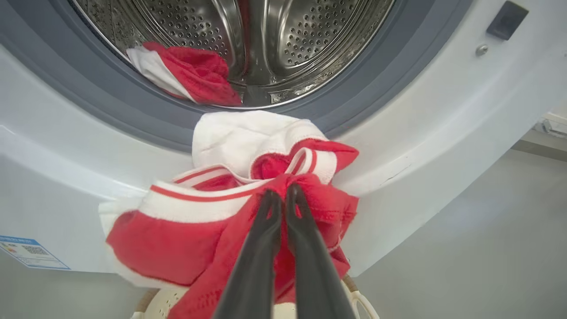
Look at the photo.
Query: Guess how far the spot at pixel [361, 82] is from the lens.
Result: It's 168mm away.
Query: Are the camera and the spot at pixel [476, 31] separated by more than 60mm?
Result: yes
Query: So how far away from us is the spot at pixel [491, 289] in this picture?
Result: Its depth is about 506mm.
Query: Estimate, in the real 3D scene, the distance from the spot at pixel [362, 174] to the spot at pixel [113, 124].
Result: About 229mm apart.
Query: What depth would a depth sensor at the camera report for the spot at pixel [517, 303]?
Result: Roughly 495mm from the viewpoint.
